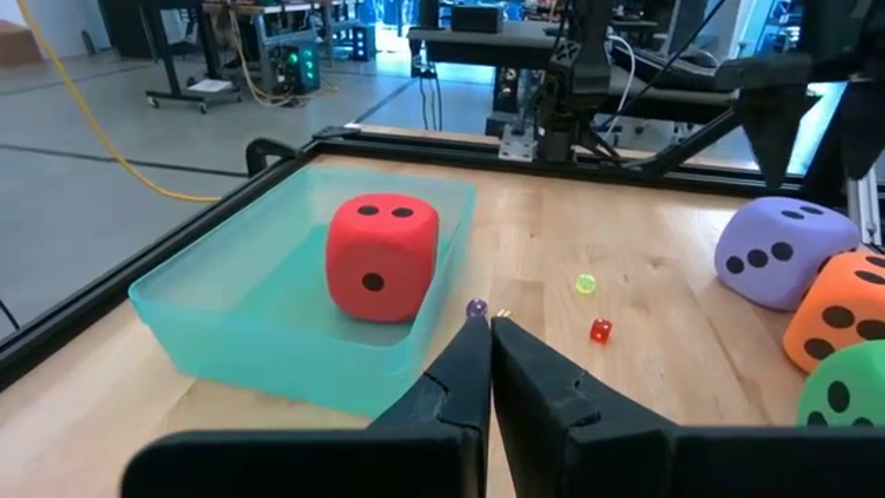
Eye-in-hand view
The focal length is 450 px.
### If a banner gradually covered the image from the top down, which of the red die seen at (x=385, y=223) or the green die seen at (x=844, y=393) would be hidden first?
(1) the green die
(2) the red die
2

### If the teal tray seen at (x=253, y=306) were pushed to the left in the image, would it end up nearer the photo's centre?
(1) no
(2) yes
1

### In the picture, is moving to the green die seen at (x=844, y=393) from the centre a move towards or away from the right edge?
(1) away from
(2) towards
2

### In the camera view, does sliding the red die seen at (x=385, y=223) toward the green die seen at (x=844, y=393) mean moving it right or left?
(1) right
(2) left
1

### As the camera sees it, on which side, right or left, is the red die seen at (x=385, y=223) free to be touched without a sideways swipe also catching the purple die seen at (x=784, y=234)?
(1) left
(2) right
1

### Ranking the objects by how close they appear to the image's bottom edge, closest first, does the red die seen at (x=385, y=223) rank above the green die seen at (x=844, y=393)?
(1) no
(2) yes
1

